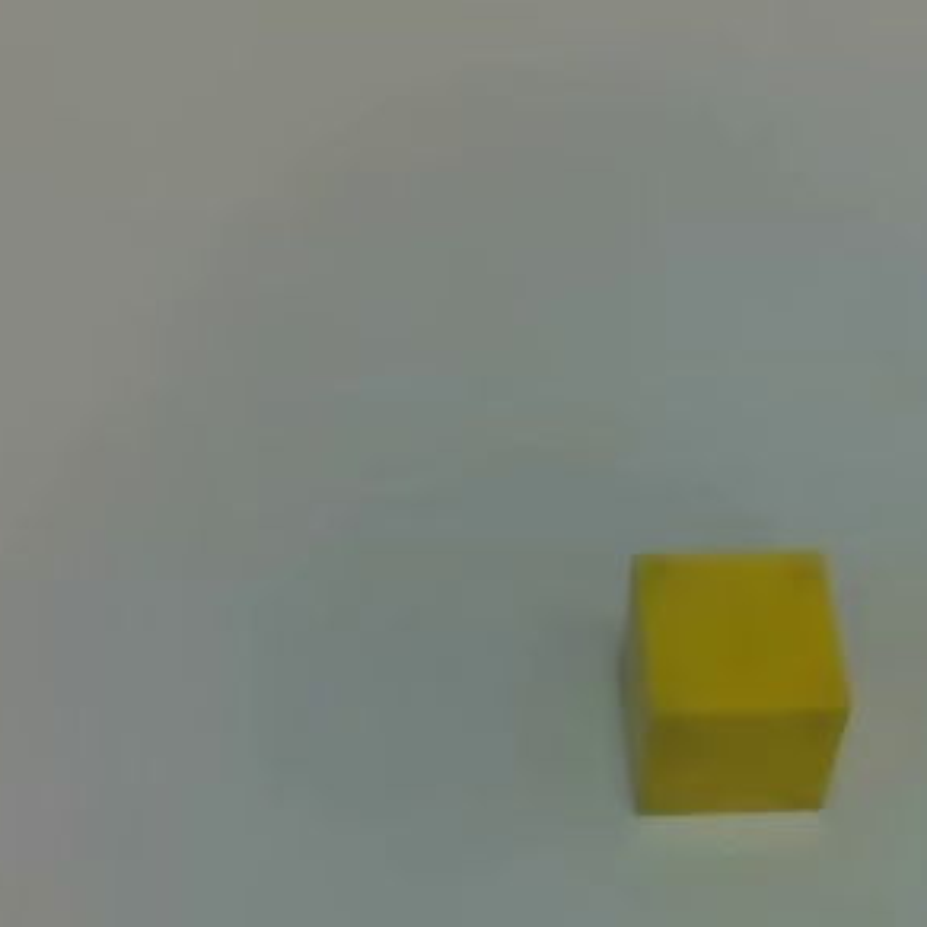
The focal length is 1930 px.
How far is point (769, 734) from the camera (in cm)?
37.8
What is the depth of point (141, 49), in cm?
52.4
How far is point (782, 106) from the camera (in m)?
0.53
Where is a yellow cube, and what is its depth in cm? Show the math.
Location: (734, 651)
Endpoints: (733, 556), (740, 811)
Size in the image = √((740 - 733)² + (811 - 556)²) = 255 px
Real size ≈ 5.2 cm
Distance from the camera = focal length · real size / size in the image = 1930 · 5.2 / 255 = 39.4 cm
